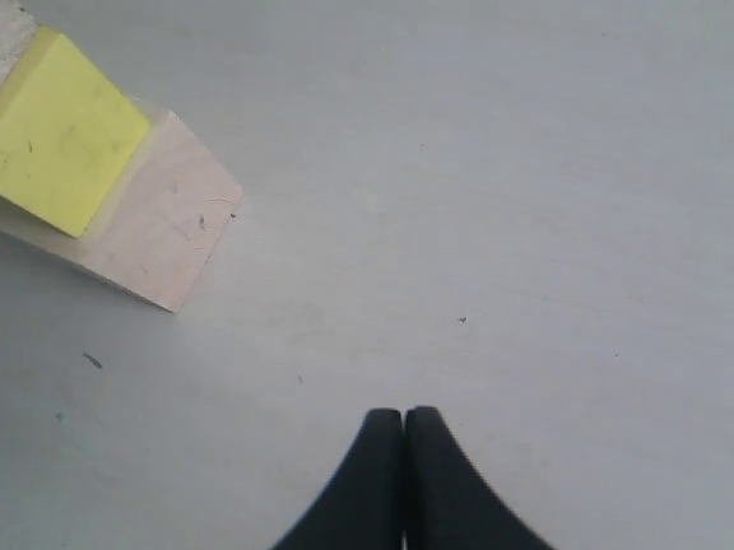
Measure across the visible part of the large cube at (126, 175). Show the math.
Physical size: about 8.0 cm
Endpoints: (82, 269), (159, 106)
Size in pixels = sqrt((159 - 82)^2 + (269 - 106)^2) = 180 px
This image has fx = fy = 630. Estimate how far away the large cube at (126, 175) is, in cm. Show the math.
Depth = focal length * physical size / size in pixels = 630 * 8.0 / 180 = 28.0 cm
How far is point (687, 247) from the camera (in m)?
0.300
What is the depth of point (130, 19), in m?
0.410
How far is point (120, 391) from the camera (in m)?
0.329
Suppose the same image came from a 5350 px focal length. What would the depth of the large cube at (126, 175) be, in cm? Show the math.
Depth = focal length * physical size / size in pixels = 5350 * 8.0 / 180 = 237.8 cm
